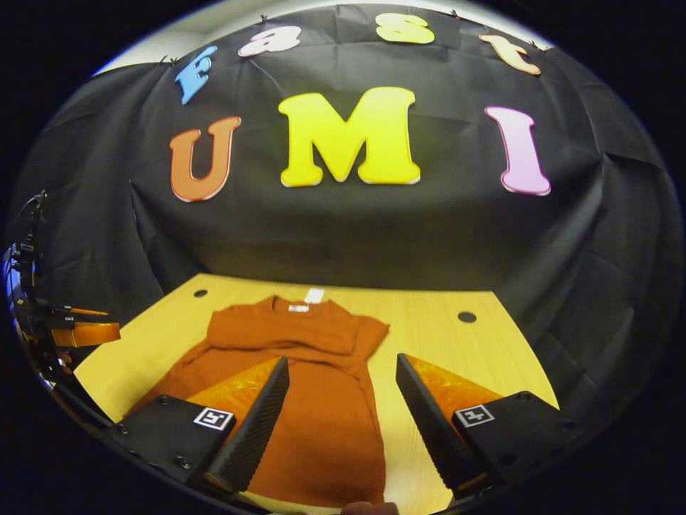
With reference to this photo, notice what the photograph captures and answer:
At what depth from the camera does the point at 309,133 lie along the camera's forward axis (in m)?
0.528

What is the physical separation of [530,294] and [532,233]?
25.4 centimetres

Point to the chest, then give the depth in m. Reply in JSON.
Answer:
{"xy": [292, 342], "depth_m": 0.471}

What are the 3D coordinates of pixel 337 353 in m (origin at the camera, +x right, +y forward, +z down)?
(-0.011, 0.443, 0.227)

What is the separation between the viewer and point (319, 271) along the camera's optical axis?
2.376 ft

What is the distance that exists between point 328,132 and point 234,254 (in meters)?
0.538

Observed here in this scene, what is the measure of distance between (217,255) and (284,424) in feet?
2.246

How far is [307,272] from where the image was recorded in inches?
28.96

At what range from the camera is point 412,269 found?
2.161ft

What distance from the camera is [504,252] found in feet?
1.866

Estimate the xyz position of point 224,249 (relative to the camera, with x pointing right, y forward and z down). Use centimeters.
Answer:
(-41.5, 73.1, -3.5)

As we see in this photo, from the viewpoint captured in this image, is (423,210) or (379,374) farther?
(423,210)

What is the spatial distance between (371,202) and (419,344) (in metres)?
0.409

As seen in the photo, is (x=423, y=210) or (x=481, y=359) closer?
(x=481, y=359)

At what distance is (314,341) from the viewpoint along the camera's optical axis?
480 millimetres

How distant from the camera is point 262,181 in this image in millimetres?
605

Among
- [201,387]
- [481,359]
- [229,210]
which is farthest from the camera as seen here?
[229,210]

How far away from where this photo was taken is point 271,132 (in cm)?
54.7
